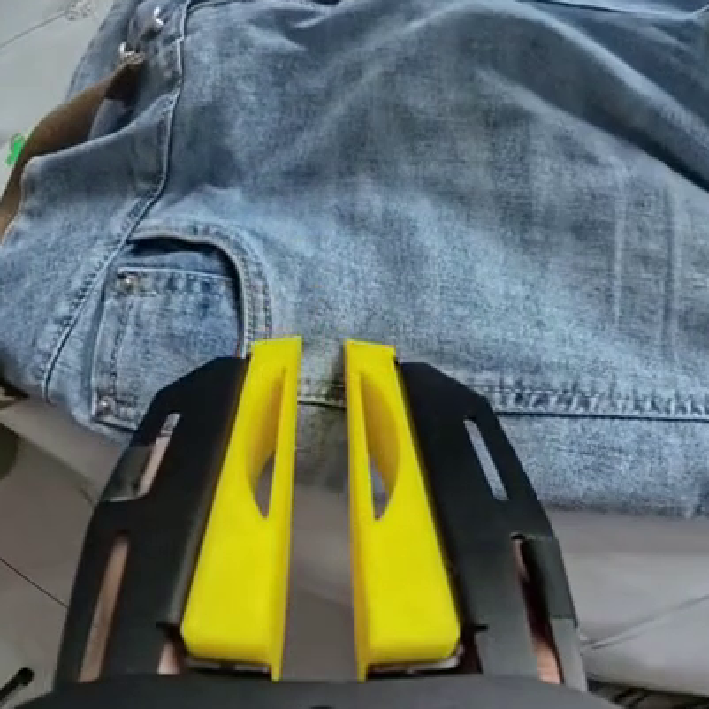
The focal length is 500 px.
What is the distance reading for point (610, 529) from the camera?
6.89 inches

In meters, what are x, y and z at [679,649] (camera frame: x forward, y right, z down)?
(0.169, 0.144, 0.130)

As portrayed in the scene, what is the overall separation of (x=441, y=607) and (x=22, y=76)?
0.399 meters

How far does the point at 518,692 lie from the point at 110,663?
54 millimetres

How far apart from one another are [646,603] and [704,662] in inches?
2.05

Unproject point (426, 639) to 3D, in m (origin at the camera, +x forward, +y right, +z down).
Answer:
(0.063, 0.010, 0.040)

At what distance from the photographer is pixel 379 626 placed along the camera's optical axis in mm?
64

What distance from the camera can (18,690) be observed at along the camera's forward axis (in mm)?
985

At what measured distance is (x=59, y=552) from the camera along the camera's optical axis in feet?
3.581

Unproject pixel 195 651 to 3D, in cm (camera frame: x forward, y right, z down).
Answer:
(6.1, -2.2, 4.2)

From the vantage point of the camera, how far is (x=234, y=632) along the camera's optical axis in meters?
0.062

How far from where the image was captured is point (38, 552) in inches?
43.11

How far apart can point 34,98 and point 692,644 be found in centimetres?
48.1

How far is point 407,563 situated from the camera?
7.3 centimetres

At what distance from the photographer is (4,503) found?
3.696 ft

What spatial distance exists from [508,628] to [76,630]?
62mm

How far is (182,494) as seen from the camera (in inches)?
3.16
